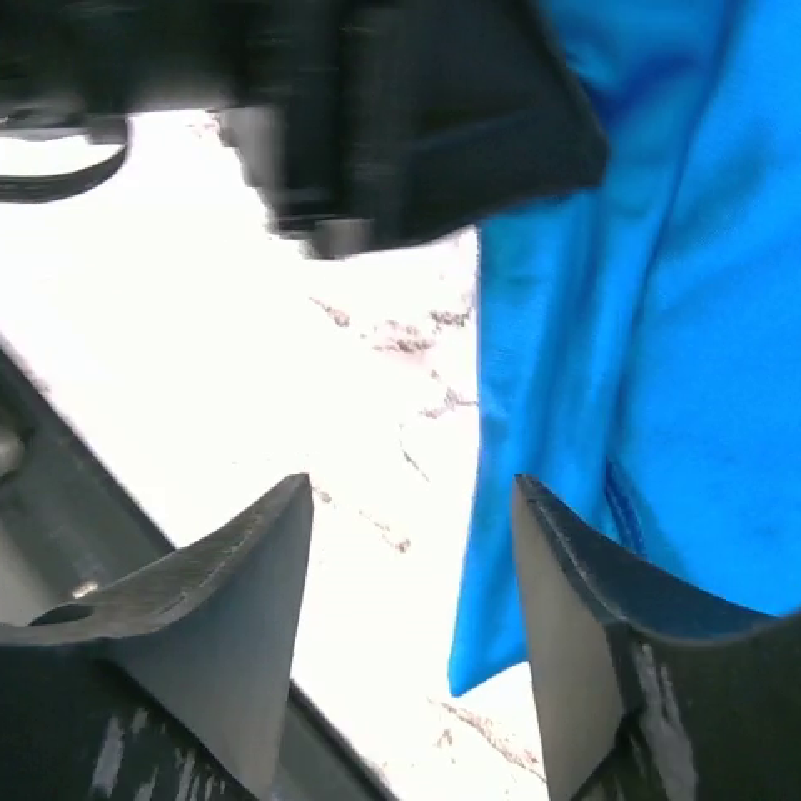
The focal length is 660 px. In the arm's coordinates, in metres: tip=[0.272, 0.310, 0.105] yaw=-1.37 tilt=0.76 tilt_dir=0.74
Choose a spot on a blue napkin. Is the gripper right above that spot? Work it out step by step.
Blue napkin: at (723, 332)
Going straight down, the gripper lands at: (500, 426)
Offset right in the picture: about 0.060 m
Offset up in the picture: about 0.028 m
Picture right, in the arm's axes = (cos(yaw), sin(yaw)) = (cos(-1.37), sin(-1.37)) = (0.199, -0.980)
Picture up, in the arm's axes = (-sin(yaw), cos(yaw)) = (0.980, 0.199)
Move = offset right * picture right + offset up * picture up = 0.060 * (0.199, -0.980) + 0.028 * (0.980, 0.199) = (0.039, -0.053) m
Target = tip + move = (0.272, 0.310) + (0.039, -0.053) = (0.311, 0.257) m
Distance to move = sqrt(0.039^2 + (-0.053)^2) = 0.066 m
Lined up (within 0.02 m)? 0.066 >= 0.02, so no
